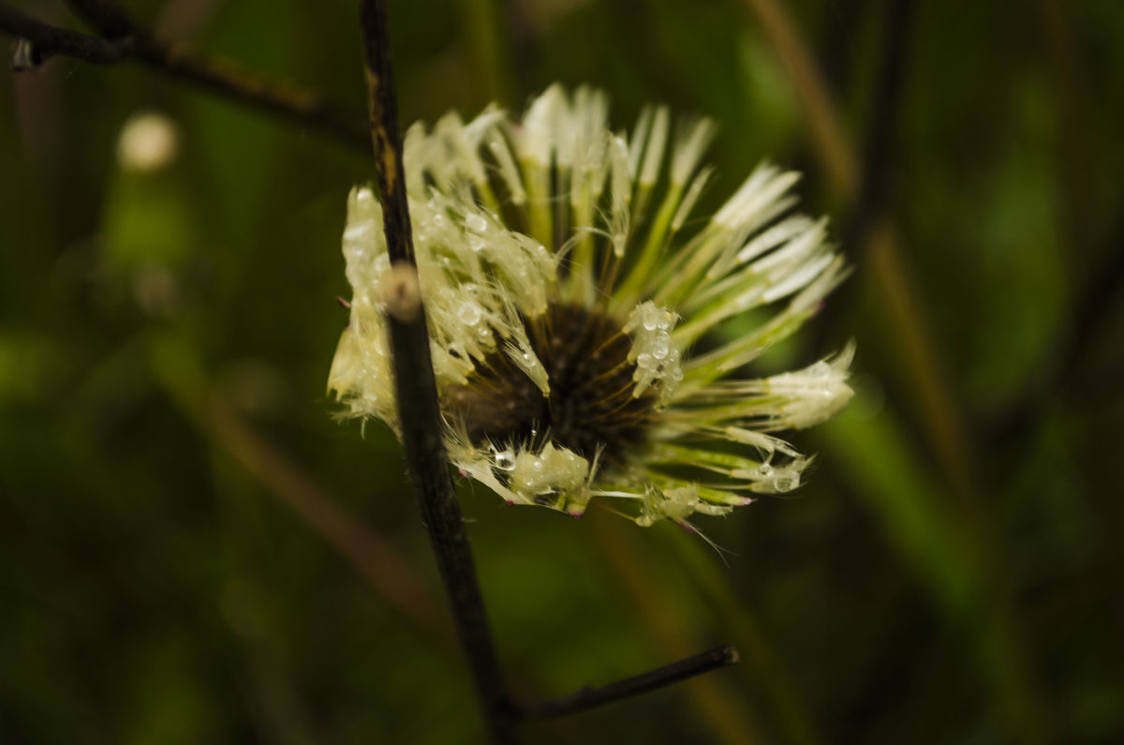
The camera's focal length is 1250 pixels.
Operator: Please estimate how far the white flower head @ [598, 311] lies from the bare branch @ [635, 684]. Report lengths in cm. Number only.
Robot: 2.6
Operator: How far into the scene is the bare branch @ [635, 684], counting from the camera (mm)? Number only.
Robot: 65
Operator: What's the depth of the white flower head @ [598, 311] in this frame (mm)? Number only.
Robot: 81
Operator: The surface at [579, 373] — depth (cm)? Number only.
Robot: 7.8
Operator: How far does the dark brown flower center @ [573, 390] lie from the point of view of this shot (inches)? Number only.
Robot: 3.1
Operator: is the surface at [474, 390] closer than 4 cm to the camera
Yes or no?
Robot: No
